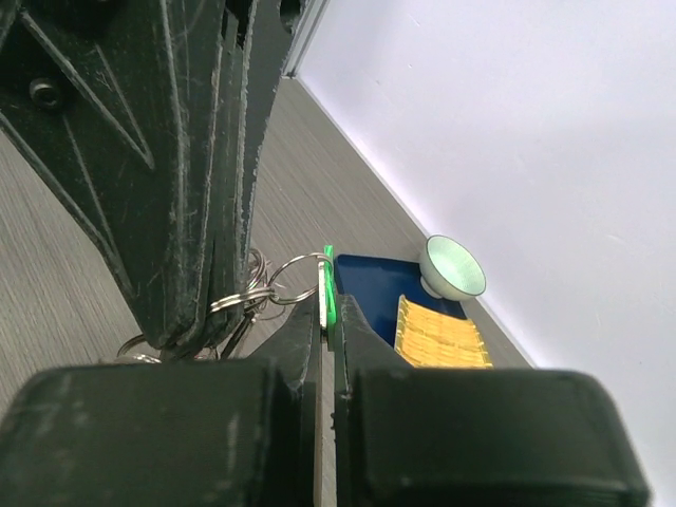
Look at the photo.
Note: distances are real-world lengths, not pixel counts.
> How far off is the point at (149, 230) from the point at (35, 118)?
about 4.7 cm
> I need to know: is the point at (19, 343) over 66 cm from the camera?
no
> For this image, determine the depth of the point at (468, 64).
about 65.3 cm
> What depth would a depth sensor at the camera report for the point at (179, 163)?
about 8.2 cm
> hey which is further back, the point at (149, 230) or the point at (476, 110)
the point at (476, 110)
